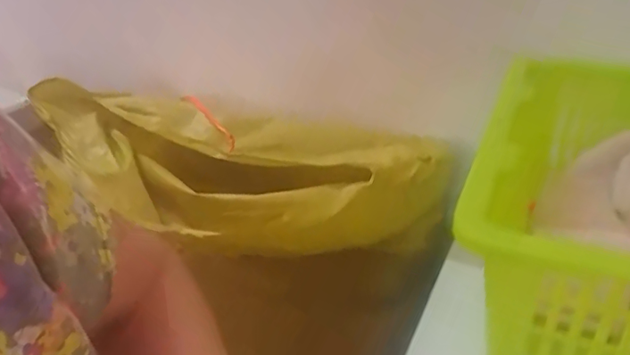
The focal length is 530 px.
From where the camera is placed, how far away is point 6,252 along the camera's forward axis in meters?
0.208

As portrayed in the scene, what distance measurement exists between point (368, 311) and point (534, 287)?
1.104ft

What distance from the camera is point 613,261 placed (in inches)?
10.93

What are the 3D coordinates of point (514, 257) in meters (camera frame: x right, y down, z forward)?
(0.110, 0.044, 0.290)

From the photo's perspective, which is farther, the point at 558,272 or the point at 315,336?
the point at 315,336

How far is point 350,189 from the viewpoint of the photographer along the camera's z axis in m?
0.533

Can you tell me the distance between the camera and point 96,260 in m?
0.278

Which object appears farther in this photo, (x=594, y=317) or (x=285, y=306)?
(x=285, y=306)

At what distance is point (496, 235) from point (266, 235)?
26.7 cm

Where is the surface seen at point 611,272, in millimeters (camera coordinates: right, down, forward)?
(157, 50, 277)

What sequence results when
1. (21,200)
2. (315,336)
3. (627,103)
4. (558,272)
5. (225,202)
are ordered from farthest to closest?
1. (315,336)
2. (225,202)
3. (627,103)
4. (558,272)
5. (21,200)

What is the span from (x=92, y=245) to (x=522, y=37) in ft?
1.610

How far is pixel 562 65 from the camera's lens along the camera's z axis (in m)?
0.499

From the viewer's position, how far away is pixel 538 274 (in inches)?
11.37

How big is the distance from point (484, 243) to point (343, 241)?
23.4 cm

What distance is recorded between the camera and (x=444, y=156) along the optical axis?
53.5 cm

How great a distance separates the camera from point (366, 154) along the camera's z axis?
0.569 metres

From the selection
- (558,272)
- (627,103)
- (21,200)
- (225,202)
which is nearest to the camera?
(21,200)

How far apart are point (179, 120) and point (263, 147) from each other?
0.389 ft

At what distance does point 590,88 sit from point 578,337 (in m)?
0.267

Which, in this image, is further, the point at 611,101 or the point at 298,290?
the point at 298,290

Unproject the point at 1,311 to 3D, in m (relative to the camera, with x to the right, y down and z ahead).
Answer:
(-0.124, 0.053, 0.207)

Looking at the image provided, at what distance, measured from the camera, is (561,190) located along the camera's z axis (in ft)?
1.692
